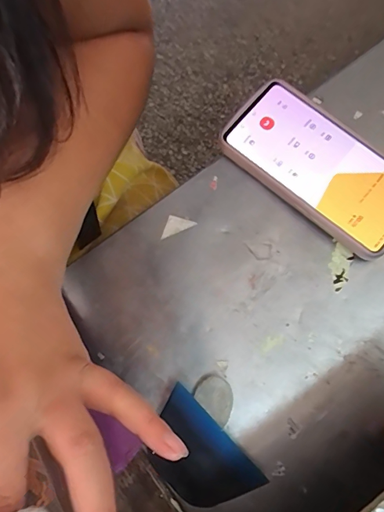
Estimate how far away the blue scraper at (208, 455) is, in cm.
28.4
